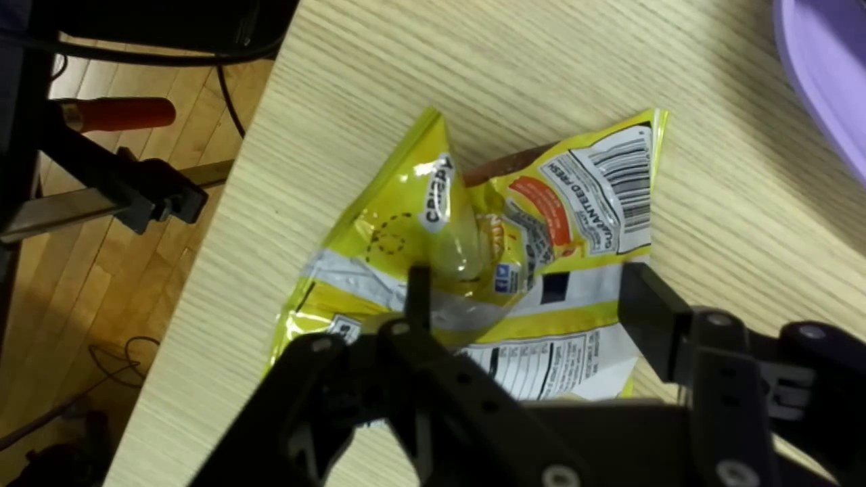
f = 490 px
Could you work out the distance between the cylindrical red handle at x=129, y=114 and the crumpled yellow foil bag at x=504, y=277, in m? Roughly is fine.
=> Approximately 0.30 m.
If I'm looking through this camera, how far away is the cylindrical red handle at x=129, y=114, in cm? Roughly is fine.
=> Approximately 33 cm.
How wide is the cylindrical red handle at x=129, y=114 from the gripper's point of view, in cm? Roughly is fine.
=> Approximately 2 cm.
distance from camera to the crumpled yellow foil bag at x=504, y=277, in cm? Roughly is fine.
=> Approximately 16 cm.
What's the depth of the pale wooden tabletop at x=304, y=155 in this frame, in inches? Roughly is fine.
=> Approximately 9 in.
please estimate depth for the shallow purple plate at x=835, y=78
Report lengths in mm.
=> Approximately 175 mm.
